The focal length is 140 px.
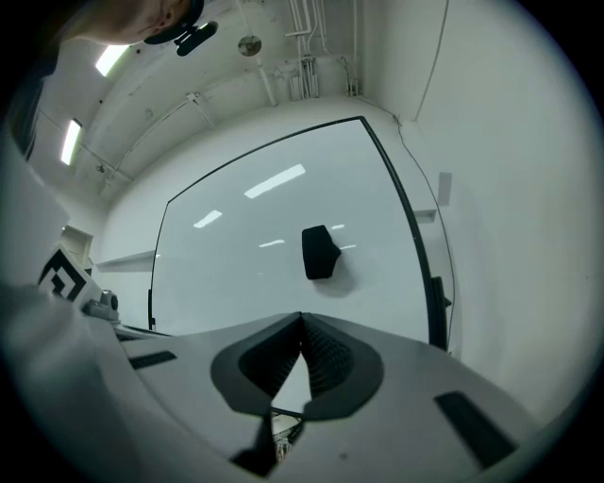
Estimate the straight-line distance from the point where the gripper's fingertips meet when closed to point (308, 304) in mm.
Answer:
203

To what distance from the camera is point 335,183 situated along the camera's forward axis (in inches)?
14.01

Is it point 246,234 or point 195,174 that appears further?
point 195,174

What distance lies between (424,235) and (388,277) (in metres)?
0.644

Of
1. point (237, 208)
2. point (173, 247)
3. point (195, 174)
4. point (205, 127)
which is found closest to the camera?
point (237, 208)

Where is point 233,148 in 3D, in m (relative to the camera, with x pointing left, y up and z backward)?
(0.639, 0.841, -1.089)

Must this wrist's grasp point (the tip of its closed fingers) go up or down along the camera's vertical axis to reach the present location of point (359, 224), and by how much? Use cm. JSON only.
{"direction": "up", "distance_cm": 8.8}

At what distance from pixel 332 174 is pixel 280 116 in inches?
53.80

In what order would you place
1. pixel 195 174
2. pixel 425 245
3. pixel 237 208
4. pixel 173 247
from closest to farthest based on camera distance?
pixel 237 208, pixel 173 247, pixel 425 245, pixel 195 174

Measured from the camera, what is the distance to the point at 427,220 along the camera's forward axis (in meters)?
0.667

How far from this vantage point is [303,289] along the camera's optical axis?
303 millimetres

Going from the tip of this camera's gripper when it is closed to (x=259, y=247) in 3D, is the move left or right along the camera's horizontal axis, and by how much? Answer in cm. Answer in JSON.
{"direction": "left", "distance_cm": 11.3}

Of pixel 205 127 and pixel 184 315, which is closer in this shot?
pixel 184 315

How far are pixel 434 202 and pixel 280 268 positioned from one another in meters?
0.908

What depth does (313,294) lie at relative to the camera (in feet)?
0.961

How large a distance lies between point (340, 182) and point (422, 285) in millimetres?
306

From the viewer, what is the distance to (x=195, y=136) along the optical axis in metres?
1.391

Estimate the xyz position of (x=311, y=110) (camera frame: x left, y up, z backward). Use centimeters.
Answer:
(-8.1, 129.1, -112.2)

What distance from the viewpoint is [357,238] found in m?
0.299

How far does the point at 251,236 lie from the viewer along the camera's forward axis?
1.285ft

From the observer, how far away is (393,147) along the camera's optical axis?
31.83 inches

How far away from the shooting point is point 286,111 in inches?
46.40

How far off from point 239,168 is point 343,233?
495 mm

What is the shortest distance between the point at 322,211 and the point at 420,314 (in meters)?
0.311

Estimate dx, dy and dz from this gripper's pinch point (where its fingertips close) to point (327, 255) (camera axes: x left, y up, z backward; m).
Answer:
(-0.053, 0.026, -0.160)

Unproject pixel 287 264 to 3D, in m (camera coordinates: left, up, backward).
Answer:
(0.039, -0.057, -0.332)

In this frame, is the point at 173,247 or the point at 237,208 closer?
the point at 237,208
